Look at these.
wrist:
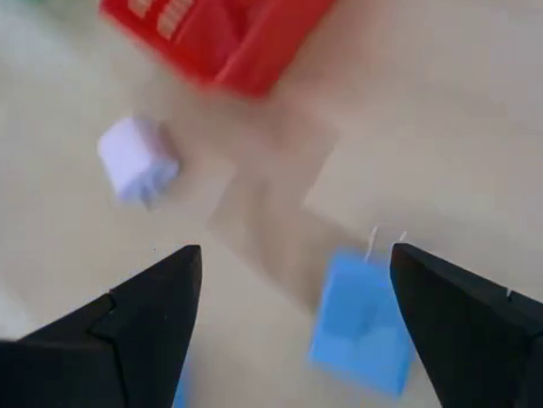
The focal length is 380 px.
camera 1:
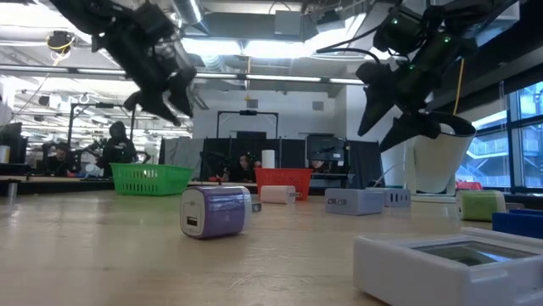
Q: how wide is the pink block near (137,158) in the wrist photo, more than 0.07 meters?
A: no
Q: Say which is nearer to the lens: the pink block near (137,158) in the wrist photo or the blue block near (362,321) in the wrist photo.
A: blue block
